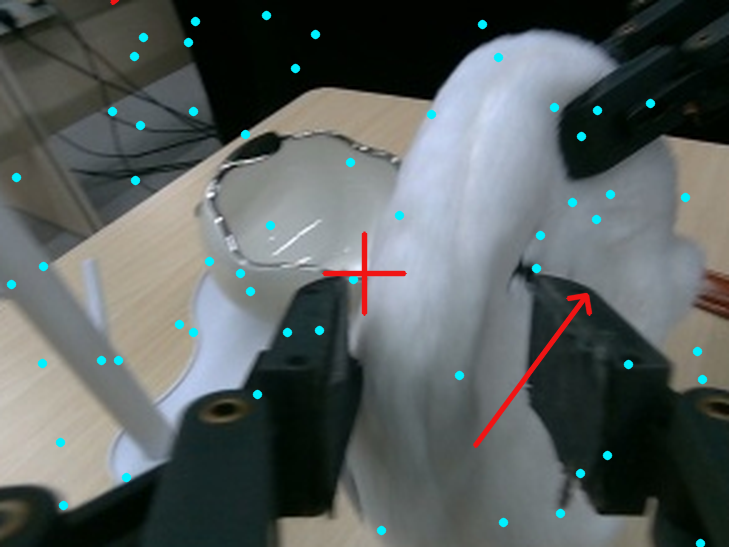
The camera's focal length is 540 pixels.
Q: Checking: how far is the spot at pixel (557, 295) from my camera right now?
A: About 3.6 inches from the camera.
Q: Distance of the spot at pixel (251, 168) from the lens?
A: Its depth is about 12.7 inches.
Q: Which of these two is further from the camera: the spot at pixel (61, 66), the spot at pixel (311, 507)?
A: The spot at pixel (61, 66) is more distant.
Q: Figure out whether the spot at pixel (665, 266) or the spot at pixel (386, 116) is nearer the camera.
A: the spot at pixel (665, 266)
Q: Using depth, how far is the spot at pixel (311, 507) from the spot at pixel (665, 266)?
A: I get 5.7 inches.
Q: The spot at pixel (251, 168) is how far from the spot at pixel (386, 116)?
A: approx 12.7 inches
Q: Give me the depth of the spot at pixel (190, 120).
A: It's about 77.5 inches away.
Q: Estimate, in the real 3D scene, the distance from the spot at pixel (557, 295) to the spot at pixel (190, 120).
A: roughly 81.0 inches
